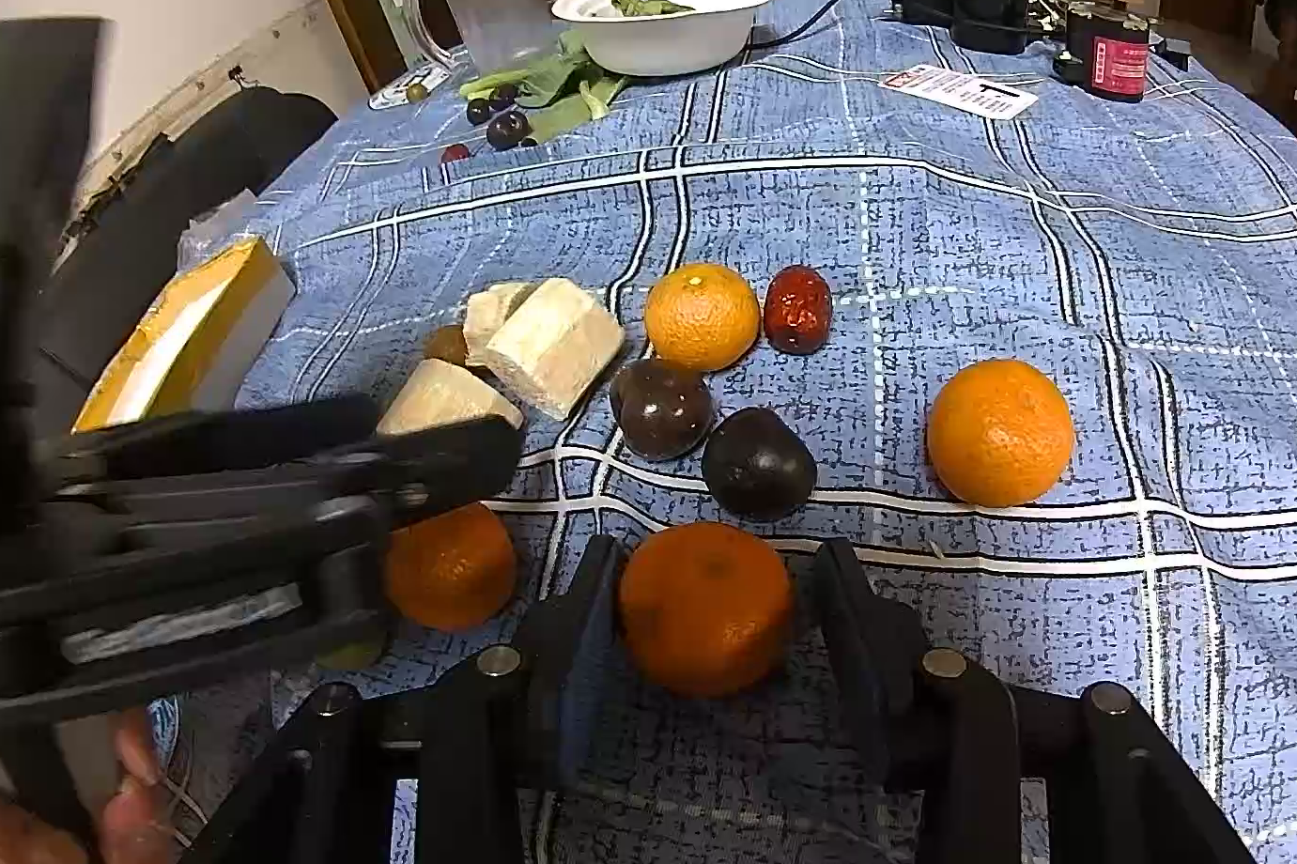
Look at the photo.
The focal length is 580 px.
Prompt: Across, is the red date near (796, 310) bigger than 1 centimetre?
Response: Yes.

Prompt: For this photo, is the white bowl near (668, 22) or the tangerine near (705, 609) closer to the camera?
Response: The tangerine.

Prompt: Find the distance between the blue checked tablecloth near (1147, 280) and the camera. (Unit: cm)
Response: About 15.8 centimetres.

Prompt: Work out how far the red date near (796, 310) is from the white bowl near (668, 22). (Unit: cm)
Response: About 23.9 centimetres.

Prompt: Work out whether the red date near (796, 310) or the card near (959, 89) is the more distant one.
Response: The card.

